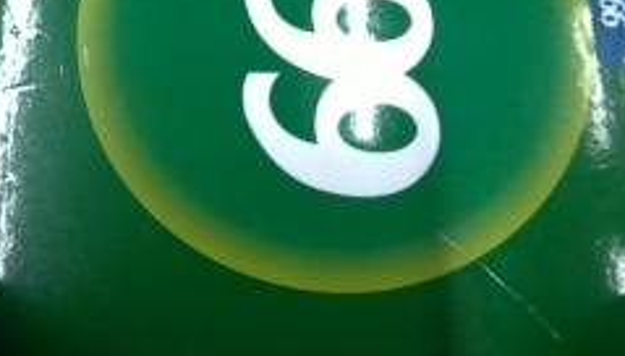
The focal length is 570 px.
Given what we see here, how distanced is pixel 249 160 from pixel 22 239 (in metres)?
0.028

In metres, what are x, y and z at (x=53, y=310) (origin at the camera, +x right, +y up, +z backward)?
(-0.030, -0.015, -0.064)

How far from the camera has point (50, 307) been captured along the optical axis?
0.064m

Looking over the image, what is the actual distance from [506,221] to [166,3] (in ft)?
0.161

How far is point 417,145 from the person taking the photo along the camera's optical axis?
7.0 centimetres

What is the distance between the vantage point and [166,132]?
2.64 inches

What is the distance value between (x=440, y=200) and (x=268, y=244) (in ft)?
0.069

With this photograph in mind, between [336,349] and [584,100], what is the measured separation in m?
0.043

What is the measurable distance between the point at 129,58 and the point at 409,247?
0.134ft

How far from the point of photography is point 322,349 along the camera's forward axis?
0.067 metres

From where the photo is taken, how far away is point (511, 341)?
69 millimetres

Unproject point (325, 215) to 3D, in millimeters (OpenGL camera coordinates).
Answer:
(1, -4, -68)

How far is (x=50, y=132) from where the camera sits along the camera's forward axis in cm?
6.6

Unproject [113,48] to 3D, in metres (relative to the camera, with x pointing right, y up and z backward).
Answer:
(-0.025, 0.016, -0.067)

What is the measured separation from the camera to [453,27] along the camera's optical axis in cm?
7.2

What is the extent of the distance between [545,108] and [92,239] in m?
0.057

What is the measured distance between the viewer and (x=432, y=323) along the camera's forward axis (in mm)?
68

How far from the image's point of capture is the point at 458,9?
0.072m
